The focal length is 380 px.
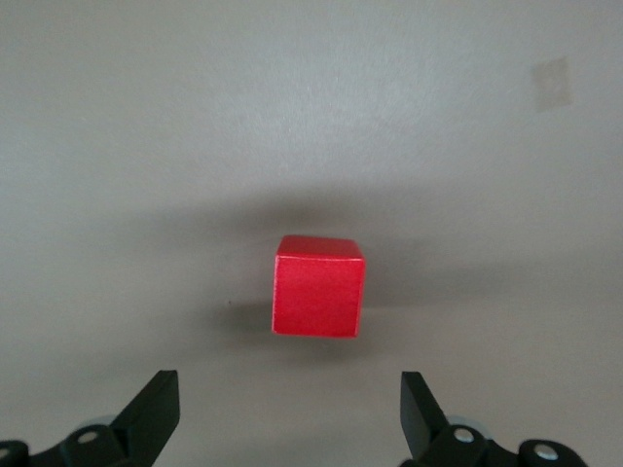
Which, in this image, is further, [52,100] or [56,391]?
[56,391]

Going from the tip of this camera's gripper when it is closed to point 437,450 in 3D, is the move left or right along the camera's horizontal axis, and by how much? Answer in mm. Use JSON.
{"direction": "right", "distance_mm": 42}

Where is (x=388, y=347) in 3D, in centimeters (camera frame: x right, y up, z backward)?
(5.4, -8.1, -27.6)

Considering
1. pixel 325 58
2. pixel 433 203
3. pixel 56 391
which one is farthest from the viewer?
pixel 56 391

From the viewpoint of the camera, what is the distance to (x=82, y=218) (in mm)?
250

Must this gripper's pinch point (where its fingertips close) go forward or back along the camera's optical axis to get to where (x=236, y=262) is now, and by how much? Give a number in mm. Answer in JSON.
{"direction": "forward", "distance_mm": 95}

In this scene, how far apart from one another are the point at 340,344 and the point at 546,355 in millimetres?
156

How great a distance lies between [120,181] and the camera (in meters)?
0.25

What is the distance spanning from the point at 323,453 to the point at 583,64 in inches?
12.92

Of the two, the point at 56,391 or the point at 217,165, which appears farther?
the point at 56,391

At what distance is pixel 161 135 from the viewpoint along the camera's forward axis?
240 millimetres

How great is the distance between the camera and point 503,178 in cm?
25.1

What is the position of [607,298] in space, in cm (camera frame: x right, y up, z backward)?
(21.3, -4.4, -27.1)

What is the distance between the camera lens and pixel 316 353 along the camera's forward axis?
0.903 ft

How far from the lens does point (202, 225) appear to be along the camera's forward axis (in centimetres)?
25.3

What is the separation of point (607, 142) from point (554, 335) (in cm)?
13.9

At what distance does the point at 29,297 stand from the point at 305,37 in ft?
0.84

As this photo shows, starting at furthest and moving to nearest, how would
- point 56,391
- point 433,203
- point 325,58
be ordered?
1. point 56,391
2. point 433,203
3. point 325,58

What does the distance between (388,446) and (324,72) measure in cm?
27.8

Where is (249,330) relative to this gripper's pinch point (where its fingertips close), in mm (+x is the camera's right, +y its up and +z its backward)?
(-36, -4, -106)

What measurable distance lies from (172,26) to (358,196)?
0.508 ft

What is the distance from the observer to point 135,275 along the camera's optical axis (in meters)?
0.26

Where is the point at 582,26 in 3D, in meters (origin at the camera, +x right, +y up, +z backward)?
(0.166, 0.131, -0.233)

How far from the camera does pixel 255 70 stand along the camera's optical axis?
0.23 meters

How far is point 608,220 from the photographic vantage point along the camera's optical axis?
259 millimetres

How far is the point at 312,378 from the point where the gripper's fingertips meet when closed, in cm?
12.3

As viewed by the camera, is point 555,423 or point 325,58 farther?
point 555,423
